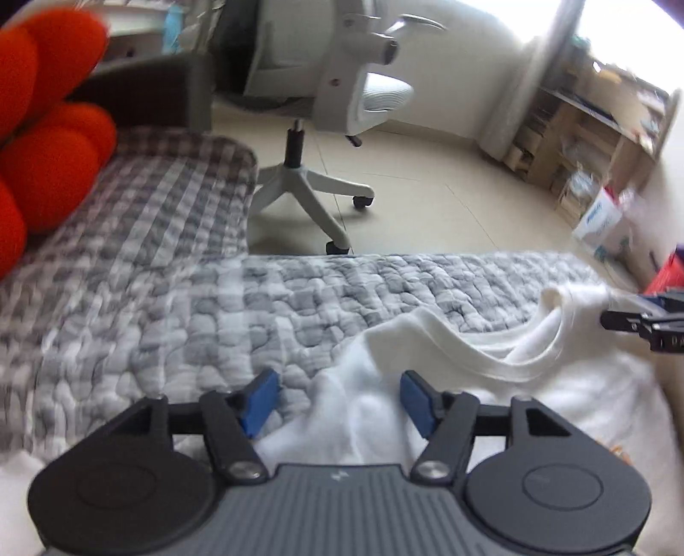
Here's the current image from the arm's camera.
Of the spot at (297,304) and the spot at (78,221), the one sitting further away is the spot at (78,221).
Measured from the camera, the spot at (86,384) is 5.1 inches away.
The z-distance from the camera to the spot at (581,128) is 59.8 inches.
